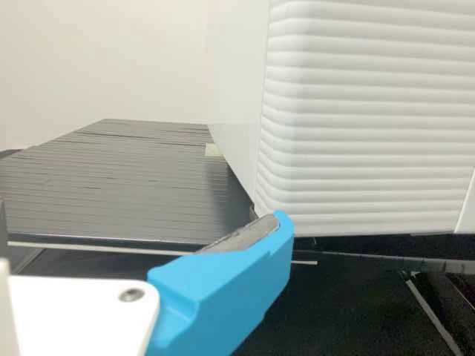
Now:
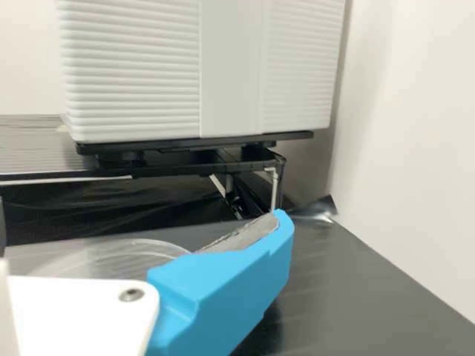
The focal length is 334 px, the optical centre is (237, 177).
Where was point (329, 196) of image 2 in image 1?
out of view
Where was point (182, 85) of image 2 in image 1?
[449, 155]
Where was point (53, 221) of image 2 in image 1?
hidden
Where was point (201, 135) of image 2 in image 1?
[455, 231]
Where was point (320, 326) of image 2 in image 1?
out of view
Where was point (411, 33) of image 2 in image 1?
out of view
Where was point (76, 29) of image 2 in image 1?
[308, 69]
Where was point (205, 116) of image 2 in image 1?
[473, 203]
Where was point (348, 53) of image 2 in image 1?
out of view
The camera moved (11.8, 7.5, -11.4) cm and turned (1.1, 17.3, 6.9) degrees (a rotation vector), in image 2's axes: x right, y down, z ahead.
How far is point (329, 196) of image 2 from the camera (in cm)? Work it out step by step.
Match in image 1: out of view, so can't triangulate
Depth: about 25.6 cm
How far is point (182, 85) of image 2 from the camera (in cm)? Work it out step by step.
Match in image 1: (449, 155)
Lens distortion: small
Without the rotation = (449, 155) rotated by (-1.1, -17.3, -6.9) degrees = (324, 147)
Parallax in x = 324 - 182 = 142 px
Pixels from centre = 324 - 237 = 87 px
Depth = (focal length * move right - pixels from centre * move ahead) / parallax = (334 * 11.8 - 87 * (-11.4)) / 142 = (3941.2 - (-991.8)) / 142 = 4933 / 142 = 34.7 cm
